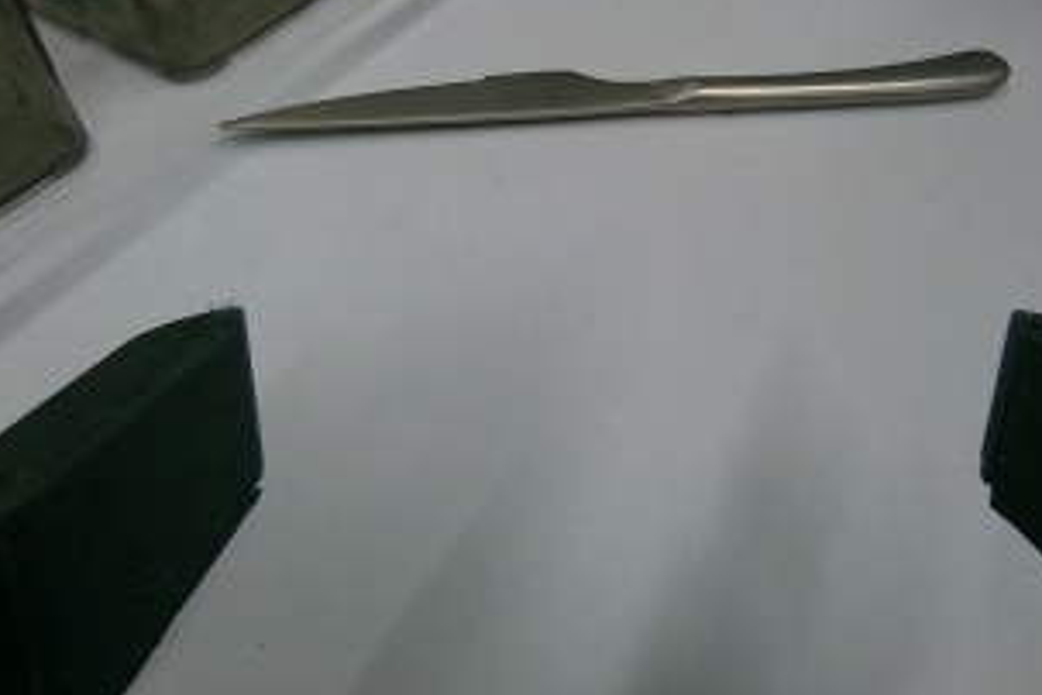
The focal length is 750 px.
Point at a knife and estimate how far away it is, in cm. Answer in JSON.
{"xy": [562, 94], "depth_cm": 21.6}
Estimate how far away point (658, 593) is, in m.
0.134
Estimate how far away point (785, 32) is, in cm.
25.1
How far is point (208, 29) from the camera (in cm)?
20.7
